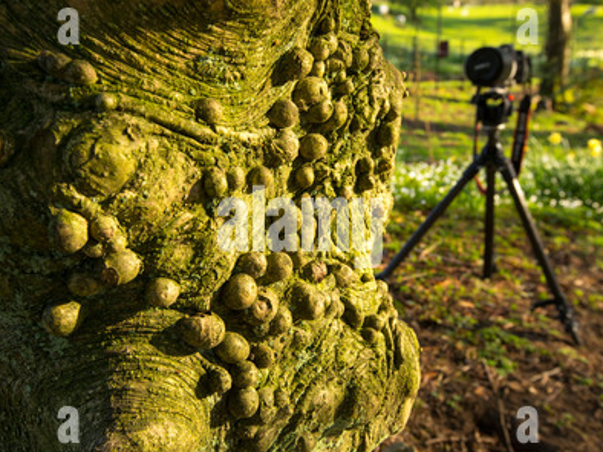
* **the tripod leg at <541, 252> distance from viewpoint:** 1.97 m
* **sensor-to-camera distance:** 1.80 m
* **lens-to-point at <357, 138> distance:** 1.18 m
* **sensor-to-tripod distance:** 1.92 m
* **the point at <576, 368> vs the point at <19, 230> closest:** the point at <19, 230>
* **Distance (the tripod at <518, 195>, the camera at <498, 66>):** 0.35 m
